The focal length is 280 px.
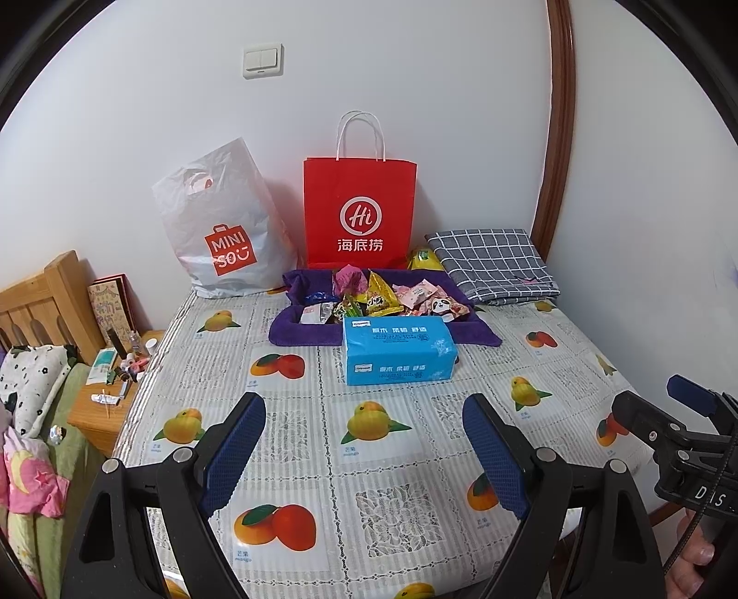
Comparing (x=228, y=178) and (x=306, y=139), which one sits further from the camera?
(x=306, y=139)

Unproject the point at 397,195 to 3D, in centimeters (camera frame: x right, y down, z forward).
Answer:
(7.0, -25.4, 53.4)

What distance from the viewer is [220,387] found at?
36.4 centimetres

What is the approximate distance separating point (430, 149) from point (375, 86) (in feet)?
0.674

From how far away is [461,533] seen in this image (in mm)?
216

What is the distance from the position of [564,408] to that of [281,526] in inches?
16.53

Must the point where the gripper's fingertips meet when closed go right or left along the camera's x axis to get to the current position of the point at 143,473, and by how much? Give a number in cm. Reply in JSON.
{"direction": "left", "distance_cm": 6.7}

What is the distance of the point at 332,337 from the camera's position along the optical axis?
449mm

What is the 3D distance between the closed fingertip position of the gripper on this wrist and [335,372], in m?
0.285

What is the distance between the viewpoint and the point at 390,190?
1.726ft

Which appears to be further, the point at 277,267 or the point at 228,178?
the point at 277,267

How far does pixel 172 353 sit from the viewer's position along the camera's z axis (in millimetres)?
411

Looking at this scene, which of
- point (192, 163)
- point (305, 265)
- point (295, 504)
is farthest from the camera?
point (305, 265)

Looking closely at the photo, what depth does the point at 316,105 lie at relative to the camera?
482 mm

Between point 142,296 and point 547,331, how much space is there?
3.488 feet

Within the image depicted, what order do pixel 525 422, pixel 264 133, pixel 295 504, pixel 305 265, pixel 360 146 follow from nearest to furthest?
pixel 295 504, pixel 525 422, pixel 264 133, pixel 360 146, pixel 305 265

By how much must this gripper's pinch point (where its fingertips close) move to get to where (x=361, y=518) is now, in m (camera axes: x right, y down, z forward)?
(-0.001, 0.164, 0.104)

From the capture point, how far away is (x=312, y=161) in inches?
18.60

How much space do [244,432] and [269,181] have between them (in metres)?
0.621

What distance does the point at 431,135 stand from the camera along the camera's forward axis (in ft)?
1.844

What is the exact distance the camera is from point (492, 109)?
523 millimetres

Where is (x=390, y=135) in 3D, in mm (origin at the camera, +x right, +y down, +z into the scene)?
(63, -426, 551)

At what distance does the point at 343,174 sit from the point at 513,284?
0.462m

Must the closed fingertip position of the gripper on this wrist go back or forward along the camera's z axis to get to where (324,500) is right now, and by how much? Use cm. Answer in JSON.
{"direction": "forward", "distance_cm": 11.8}

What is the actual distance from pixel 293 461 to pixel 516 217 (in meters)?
0.837

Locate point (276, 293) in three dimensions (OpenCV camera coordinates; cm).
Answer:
(-18.3, -5.6, 58.1)

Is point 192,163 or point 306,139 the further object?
point 306,139
